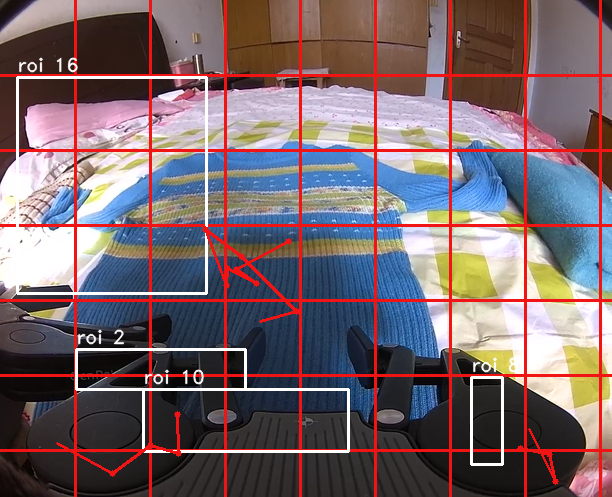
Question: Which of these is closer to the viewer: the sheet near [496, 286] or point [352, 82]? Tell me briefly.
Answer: Closer: the sheet near [496, 286]

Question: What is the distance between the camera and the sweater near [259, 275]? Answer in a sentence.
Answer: I'd say 0.245 meters.

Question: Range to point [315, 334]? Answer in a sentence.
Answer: I'd estimate 0.197 meters.

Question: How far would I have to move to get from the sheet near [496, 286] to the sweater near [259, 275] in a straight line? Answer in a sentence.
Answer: They're about 0.218 meters apart.

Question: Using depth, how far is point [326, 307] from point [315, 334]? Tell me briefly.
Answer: Just about 0.027 meters.

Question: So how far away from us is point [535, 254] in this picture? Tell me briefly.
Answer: Maybe 0.250 meters.

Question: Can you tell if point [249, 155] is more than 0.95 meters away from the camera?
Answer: no

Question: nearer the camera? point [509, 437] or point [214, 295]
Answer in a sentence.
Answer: The nearer one is point [509, 437].

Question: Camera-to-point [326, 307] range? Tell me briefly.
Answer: Around 0.216 meters.

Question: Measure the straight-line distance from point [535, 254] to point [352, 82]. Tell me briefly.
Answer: About 2.238 meters apart.

